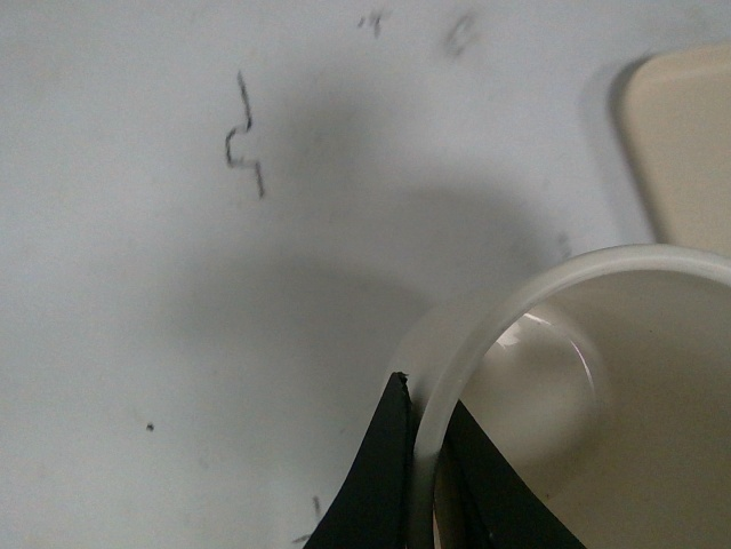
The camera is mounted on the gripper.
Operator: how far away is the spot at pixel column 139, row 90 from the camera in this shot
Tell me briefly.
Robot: The camera sees the spot at pixel column 139, row 90 at a depth of 233mm.
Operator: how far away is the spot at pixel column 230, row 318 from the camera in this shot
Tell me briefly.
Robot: The camera sees the spot at pixel column 230, row 318 at a depth of 205mm.
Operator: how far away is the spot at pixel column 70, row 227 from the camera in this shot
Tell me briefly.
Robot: The camera sees the spot at pixel column 70, row 227 at a depth of 216mm.
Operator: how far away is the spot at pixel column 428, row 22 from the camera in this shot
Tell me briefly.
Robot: The camera sees the spot at pixel column 428, row 22 at a depth of 243mm.
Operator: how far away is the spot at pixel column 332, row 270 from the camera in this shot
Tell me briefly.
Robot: The camera sees the spot at pixel column 332, row 270 at a depth of 211mm.
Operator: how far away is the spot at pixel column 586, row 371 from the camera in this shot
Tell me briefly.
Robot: The camera sees the spot at pixel column 586, row 371 at a depth of 162mm.
